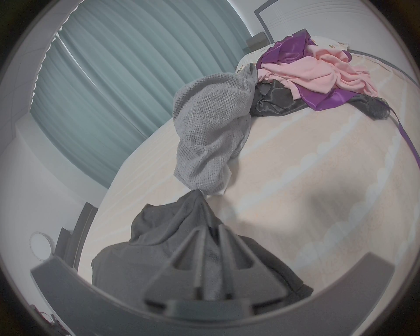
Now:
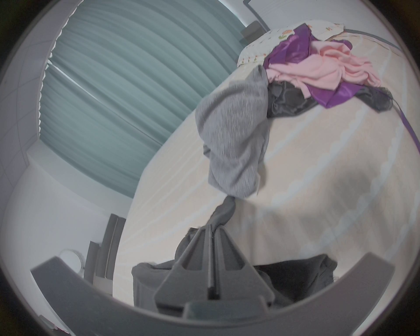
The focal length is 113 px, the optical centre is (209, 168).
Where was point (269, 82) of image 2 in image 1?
[258, 80]
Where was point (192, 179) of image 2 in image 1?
[163, 172]
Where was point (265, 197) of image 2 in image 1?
[232, 196]
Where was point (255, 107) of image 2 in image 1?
[237, 98]
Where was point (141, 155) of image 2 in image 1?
[125, 145]
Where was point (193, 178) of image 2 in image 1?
[164, 171]
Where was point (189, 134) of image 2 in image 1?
[174, 129]
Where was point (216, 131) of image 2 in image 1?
[188, 116]
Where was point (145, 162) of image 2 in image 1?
[127, 154]
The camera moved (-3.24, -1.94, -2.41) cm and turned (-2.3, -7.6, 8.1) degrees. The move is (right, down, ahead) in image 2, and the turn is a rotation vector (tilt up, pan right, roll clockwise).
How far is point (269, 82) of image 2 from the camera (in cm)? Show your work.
Match in image 1: (258, 80)
Lens distortion: too large to triangulate
Estimated depth ≈ 20.8 cm
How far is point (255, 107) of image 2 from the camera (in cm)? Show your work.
Match in image 1: (237, 98)
Lens distortion: too large to triangulate
Estimated depth ≈ 17.9 cm
